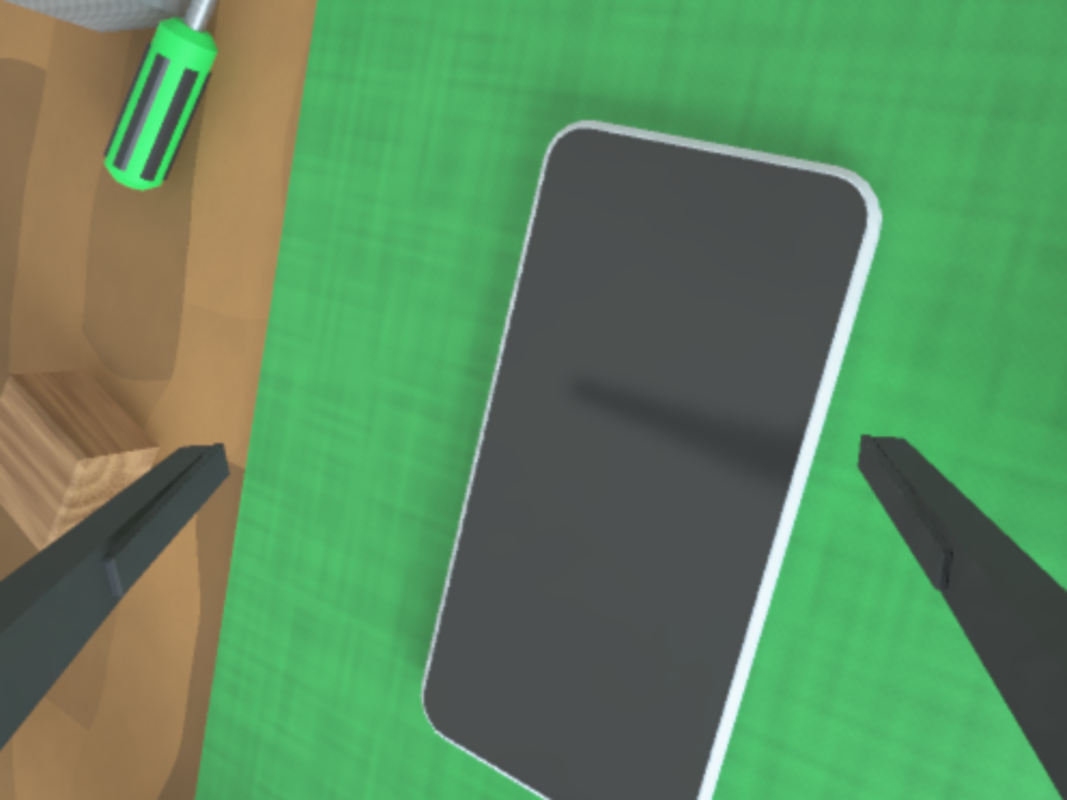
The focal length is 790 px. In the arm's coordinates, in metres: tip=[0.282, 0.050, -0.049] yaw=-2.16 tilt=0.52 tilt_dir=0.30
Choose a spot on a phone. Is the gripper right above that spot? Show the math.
Phone: pixel (644, 467)
Spot straight below the gripper: (643, 419)
Error right in the picture: about 0.000 m
Error up in the picture: about -0.011 m
Picture right, in the arm's axes = (cos(yaw), sin(yaw)) = (cos(-2.16), sin(-2.16)) = (-0.556, -0.831)
Picture up, in the arm's axes = (-sin(yaw), cos(yaw)) = (0.831, -0.556)
Move = error right * picture right + error up * picture up = 0.000 * (-0.556, -0.831) + (-0.011) * (0.831, -0.556) = (-0.009, 0.006) m
Target = tip + move = (0.282, 0.050) + (-0.009, 0.006) = (0.273, 0.056) m
Distance to move = sqrt((-0.009)^2 + 0.006^2) = 0.011 m
Lined up (within 0.02 m)? 0.011 < 0.02, so yes
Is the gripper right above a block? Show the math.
Block: pixel (59, 452)
Spot straight below the gripper: (643, 419)
Error right in the picture: about -0.179 m
Error up in the picture: about -0.014 m
Picture right, in the arm's axes = (cos(yaw), sin(yaw)) = (cos(-2.16), sin(-2.16)) = (-0.556, -0.831)
Picture up, in the arm's axes = (-sin(yaw), cos(yaw)) = (0.831, -0.556)
Move = error right * picture right + error up * picture up = -0.179 * (-0.556, -0.831) + (-0.014) * (0.831, -0.556) = (0.088, 0.157) m
Target = tip + move = (0.282, 0.050) + (0.088, 0.157) = (0.370, 0.207) m
Distance to move = sqrt(0.088^2 + 0.157^2) = 0.180 m
Lined up (within 0.02 m)? 0.180 >= 0.02, so no
